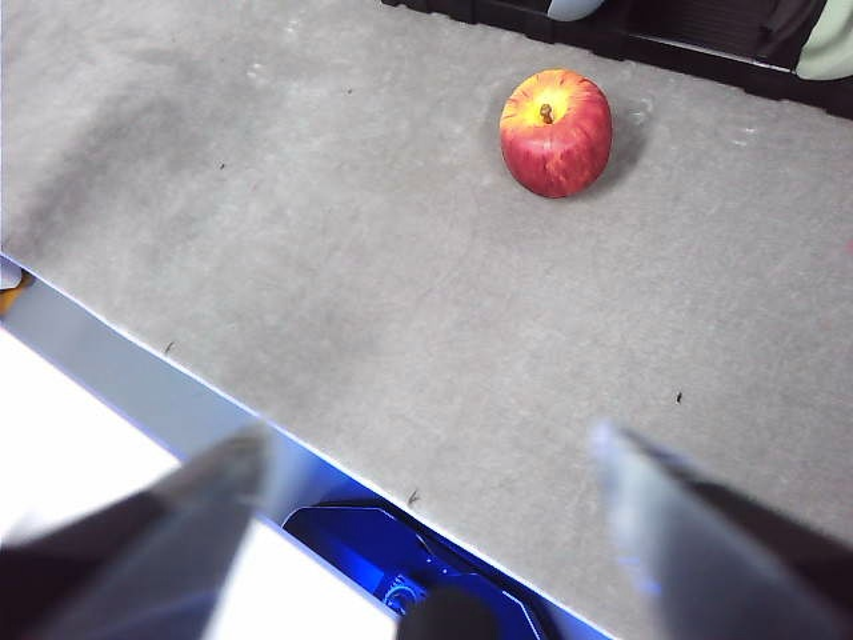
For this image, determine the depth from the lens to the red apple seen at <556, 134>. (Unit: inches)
Close to 13.9 in.
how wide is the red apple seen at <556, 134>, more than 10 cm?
no
